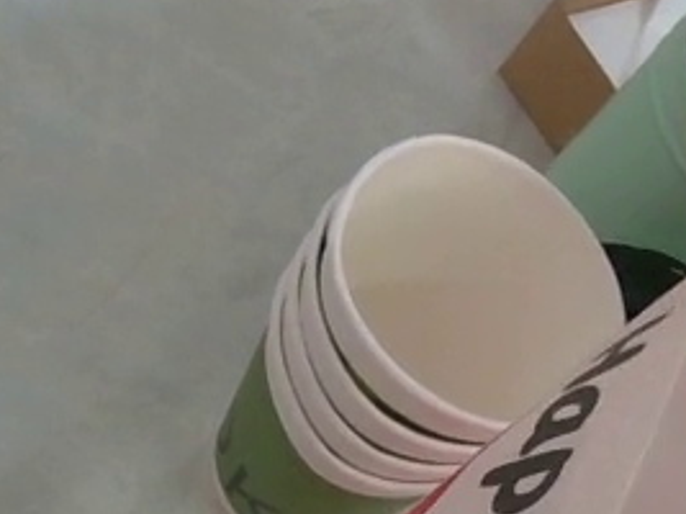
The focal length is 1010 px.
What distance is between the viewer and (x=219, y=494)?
0.373 m

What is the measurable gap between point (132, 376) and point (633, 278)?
18.6 cm

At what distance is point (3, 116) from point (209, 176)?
80mm

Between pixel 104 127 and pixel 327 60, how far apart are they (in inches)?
4.76

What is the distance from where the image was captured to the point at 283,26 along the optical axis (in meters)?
0.507

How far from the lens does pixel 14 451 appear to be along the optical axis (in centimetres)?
35.5

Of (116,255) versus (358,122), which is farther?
(358,122)

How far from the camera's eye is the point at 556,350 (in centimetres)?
28.9

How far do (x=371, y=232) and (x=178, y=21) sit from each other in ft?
0.761

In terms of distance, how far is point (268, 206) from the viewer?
449 mm

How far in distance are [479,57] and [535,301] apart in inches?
11.10

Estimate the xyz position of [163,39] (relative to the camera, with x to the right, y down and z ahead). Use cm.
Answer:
(-7.6, -9.3, 47.4)

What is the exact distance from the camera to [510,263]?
303 mm

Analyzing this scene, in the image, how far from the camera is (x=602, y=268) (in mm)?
286

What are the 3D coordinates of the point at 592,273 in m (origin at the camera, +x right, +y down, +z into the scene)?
(0.072, 0.004, 0.287)

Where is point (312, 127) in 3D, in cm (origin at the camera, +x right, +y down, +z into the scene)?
(-1.2, -5.8, 48.3)

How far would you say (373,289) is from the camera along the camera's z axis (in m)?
0.317

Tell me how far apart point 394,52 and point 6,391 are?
10.38 inches

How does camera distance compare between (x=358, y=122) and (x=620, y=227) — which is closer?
(x=620, y=227)

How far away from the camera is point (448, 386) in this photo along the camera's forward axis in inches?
13.22
